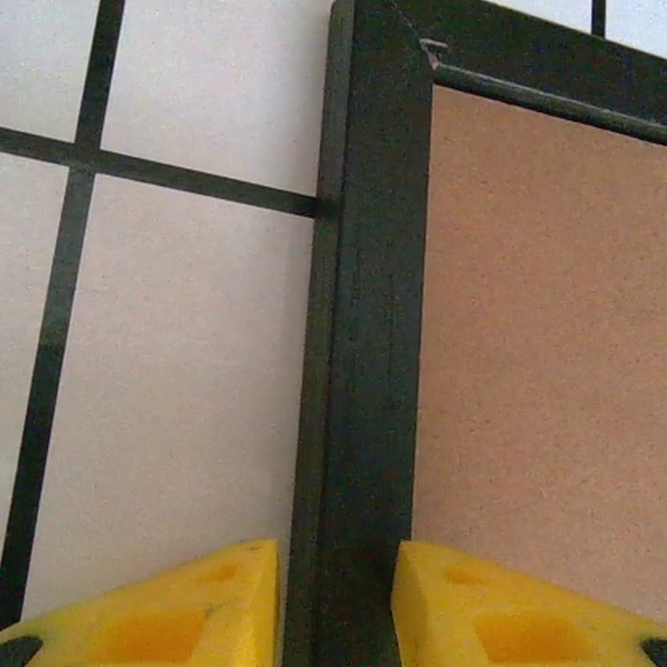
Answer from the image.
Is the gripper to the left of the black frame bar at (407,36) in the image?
yes
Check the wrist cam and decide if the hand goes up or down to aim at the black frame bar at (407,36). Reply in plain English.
For the jaws to point directly at the black frame bar at (407,36), the camera frame direction is up.
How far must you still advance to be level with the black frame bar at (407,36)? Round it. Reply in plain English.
The gripper's remaining advance to be level with the black frame bar at (407,36) is 0.06 m.
